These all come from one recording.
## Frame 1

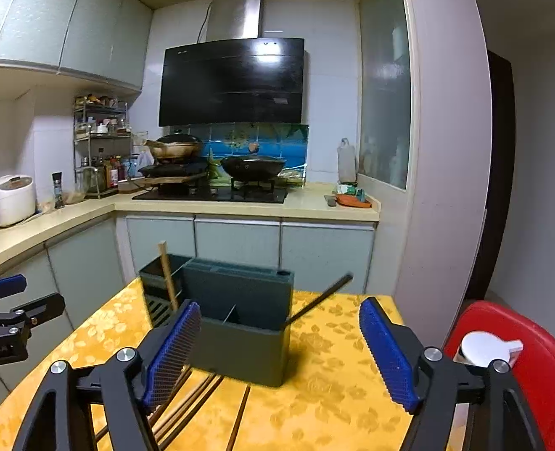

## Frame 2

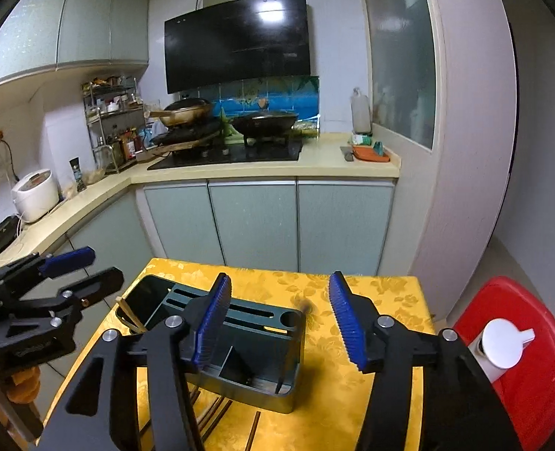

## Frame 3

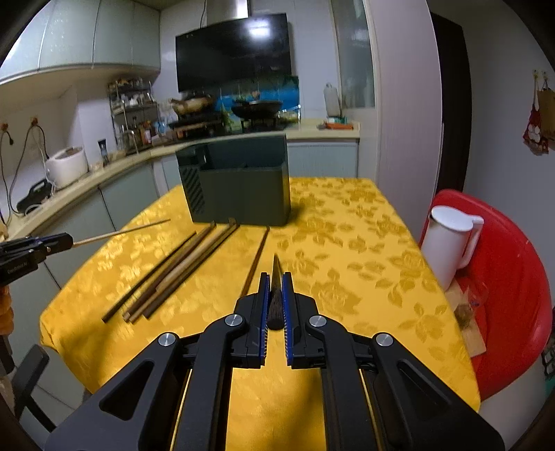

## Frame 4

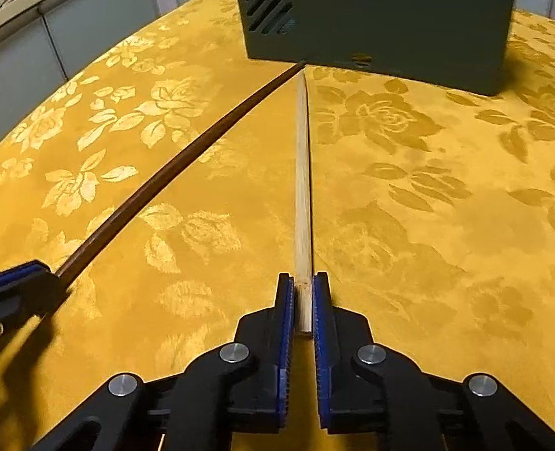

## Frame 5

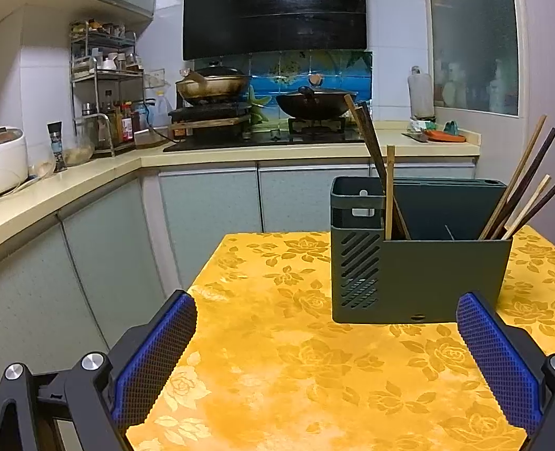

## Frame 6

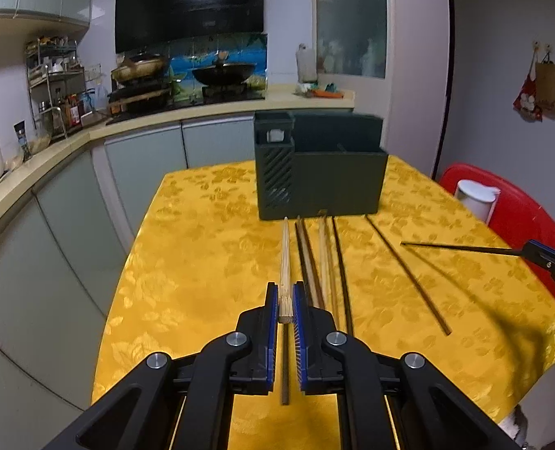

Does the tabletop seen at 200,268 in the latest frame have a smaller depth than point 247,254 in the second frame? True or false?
true
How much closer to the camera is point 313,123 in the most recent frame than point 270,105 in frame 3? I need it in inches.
28.6 inches
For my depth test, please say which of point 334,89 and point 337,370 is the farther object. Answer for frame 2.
point 334,89
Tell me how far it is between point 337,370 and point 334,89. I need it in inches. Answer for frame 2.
about 51.2 inches
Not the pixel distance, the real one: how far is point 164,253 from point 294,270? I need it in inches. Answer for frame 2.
about 28.7 inches
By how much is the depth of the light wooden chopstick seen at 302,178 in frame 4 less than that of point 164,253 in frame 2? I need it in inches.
38.9 inches
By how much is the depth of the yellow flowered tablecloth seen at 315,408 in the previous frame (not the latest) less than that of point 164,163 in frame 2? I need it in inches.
30.6 inches
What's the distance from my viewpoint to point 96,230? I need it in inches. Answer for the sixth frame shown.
about 34.9 inches
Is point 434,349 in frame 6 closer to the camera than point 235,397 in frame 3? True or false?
false
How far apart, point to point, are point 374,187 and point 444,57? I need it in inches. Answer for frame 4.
about 4.9 inches
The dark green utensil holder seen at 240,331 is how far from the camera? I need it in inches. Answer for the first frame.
about 11.8 inches
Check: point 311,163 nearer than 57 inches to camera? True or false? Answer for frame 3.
true
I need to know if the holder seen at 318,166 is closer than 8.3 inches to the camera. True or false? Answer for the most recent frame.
false
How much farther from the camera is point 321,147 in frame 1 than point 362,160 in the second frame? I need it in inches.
24.7 inches
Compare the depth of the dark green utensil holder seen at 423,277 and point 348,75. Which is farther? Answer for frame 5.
point 348,75
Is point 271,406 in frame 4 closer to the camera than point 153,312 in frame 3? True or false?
true
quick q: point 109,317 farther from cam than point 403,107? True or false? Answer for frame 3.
false
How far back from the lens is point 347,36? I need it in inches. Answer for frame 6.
about 36.3 inches
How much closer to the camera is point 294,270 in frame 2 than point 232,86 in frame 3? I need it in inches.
10.1 inches
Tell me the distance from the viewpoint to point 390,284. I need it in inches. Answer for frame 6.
about 11.4 inches
